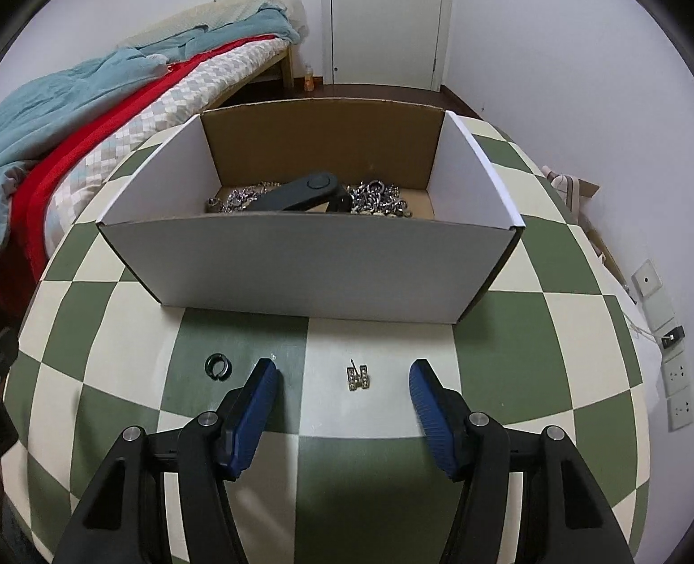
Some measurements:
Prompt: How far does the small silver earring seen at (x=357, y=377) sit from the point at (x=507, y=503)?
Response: 101 millimeters

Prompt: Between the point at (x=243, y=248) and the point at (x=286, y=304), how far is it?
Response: 41 millimeters

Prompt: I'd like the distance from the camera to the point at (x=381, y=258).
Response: 97 millimeters

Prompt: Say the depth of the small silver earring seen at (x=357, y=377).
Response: 120 millimeters

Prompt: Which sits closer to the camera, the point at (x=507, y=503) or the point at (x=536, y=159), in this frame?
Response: The point at (x=507, y=503)

